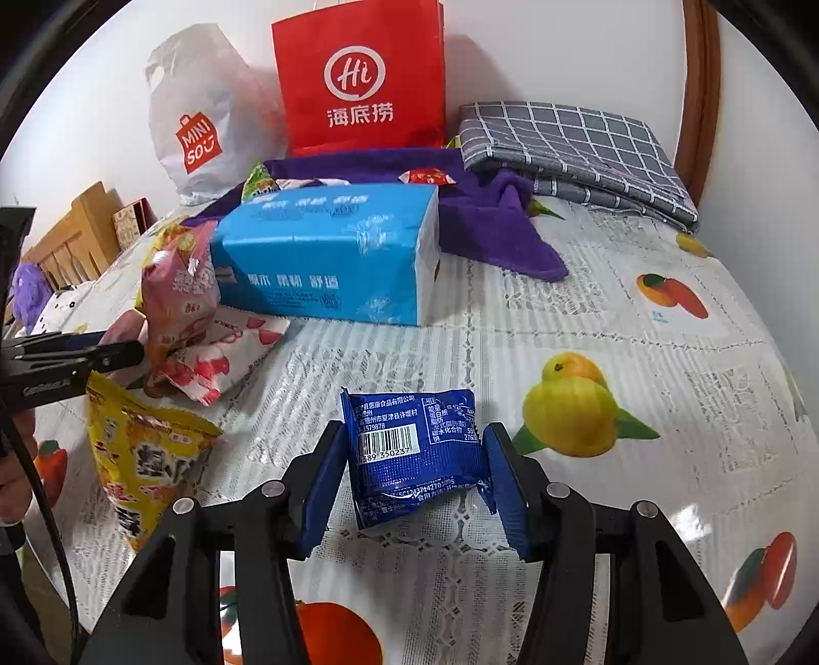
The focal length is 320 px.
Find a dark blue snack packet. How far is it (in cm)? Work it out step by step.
Location: (415, 450)
Endpoints: (348, 459), (481, 443)
Apparent span = √((481 - 348)² + (459 - 443)²) = 134 px
True span ≈ 4.7 cm
Depth = focal length · true span / apparent span = 320 · 4.7 / 134 = 11.2 cm
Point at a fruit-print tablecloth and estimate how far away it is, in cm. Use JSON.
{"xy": [640, 317], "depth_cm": 18.2}
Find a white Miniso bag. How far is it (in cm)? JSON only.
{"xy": [205, 118], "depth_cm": 29.3}
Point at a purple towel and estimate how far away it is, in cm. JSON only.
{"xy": [492, 225], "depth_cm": 21.1}
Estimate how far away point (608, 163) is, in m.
0.311
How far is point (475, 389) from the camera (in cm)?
15.2
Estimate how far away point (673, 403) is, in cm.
13.4
